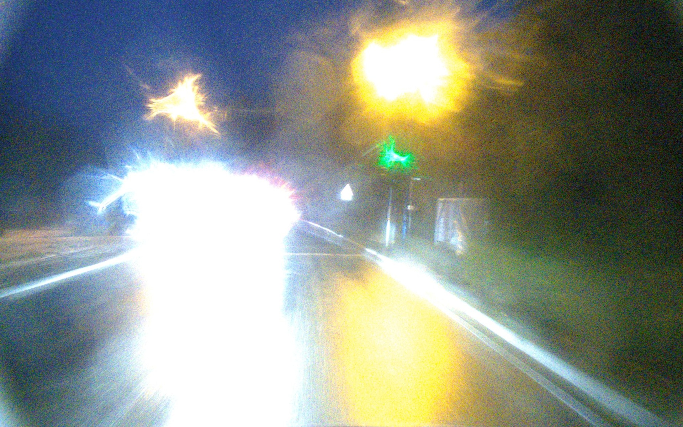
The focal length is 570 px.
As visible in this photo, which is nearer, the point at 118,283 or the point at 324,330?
the point at 324,330

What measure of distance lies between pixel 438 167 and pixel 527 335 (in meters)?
25.3

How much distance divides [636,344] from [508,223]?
3.93 metres

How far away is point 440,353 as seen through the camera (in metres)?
6.23

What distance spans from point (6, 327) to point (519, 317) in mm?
6519

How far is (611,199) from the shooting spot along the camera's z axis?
690 centimetres

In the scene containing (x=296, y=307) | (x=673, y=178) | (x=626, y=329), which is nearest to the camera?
(x=673, y=178)

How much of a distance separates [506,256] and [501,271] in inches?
11.1

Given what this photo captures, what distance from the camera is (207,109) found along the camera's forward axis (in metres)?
25.8

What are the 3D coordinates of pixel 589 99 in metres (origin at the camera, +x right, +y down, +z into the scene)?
(3.00, -1.30, 7.11)

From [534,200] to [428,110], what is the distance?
1176 inches

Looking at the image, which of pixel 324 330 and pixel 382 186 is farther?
pixel 382 186

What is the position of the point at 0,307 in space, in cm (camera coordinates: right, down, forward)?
(-518, 139, 857)

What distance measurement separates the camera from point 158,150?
25.5 metres

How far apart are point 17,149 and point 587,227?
34369 mm

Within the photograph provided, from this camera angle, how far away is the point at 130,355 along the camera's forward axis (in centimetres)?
603

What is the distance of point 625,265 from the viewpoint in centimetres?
629

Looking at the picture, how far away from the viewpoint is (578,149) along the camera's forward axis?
7605 mm

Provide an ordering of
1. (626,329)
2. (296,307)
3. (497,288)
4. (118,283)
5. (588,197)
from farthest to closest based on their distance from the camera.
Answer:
(118,283), (497,288), (296,307), (588,197), (626,329)

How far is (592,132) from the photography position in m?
6.92

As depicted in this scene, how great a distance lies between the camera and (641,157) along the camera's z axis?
22.4 feet

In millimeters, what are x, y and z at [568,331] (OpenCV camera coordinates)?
(2809, 1459, 7268)

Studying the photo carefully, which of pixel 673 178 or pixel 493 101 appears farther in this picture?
pixel 493 101
